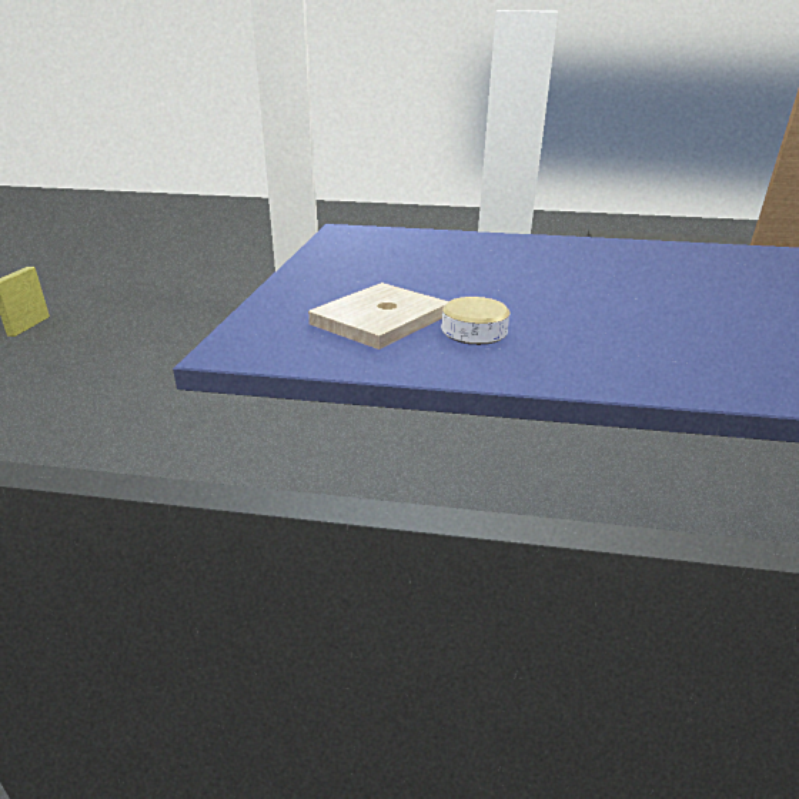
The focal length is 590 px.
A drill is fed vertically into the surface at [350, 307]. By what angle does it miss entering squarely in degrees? 0
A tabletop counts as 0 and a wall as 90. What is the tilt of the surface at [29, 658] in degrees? 90
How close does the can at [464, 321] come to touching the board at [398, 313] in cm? 1.8
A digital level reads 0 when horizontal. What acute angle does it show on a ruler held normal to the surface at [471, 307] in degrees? 90
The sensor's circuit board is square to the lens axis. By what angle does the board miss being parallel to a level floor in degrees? 60
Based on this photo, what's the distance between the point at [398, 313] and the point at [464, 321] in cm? 9.8
